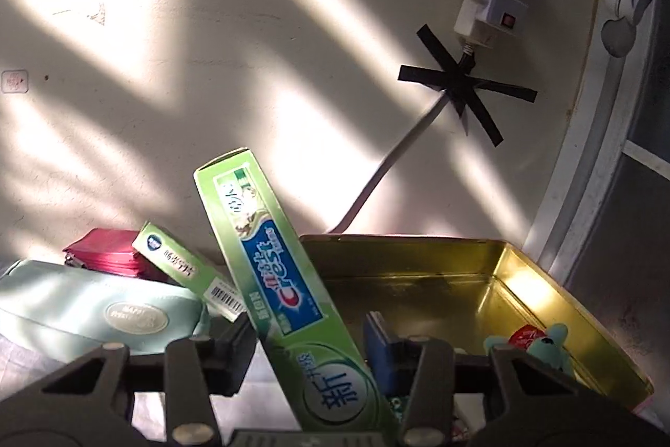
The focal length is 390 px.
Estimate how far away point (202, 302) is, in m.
0.33
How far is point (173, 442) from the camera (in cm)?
6.0
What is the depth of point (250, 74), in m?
0.37
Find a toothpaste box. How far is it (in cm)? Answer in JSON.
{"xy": [156, 245], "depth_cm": 30.4}
